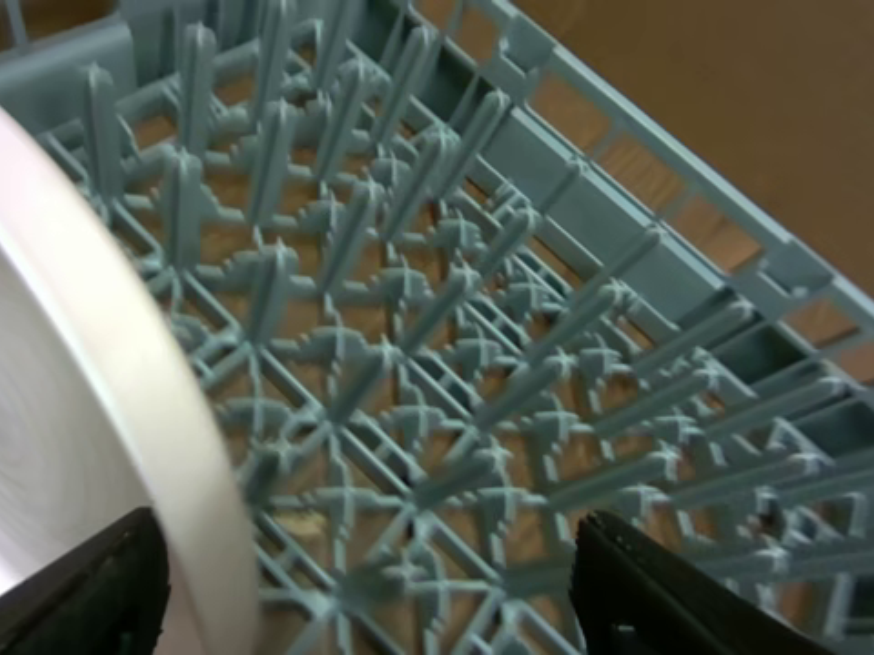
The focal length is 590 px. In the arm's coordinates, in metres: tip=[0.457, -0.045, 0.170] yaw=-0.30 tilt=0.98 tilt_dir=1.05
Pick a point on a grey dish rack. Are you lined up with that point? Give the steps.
Grey dish rack: at (521, 328)
Spot straight below the gripper: (246, 609)
Error right in the picture ≈ 0.138 m
Error up in the picture ≈ 0.146 m
Picture right, in the arm's axes = (cos(yaw), sin(yaw)) = (cos(-0.30), sin(-0.30)) = (0.955, -0.296)
Picture up, in the arm's axes = (-sin(yaw), cos(yaw)) = (0.296, 0.955)
Move = error right × picture right + error up × picture up = 0.138 × (0.955, -0.296) + 0.146 × (0.296, 0.955) = (0.175, 0.099) m
New position = tip + move = (0.457, -0.045) + (0.175, 0.099) = (0.632, 0.054) m
Distance to move = √(0.175² + 0.099²) = 0.201 m
Lined up (within 0.02 m)? 0.201 ≥ 0.02, so no
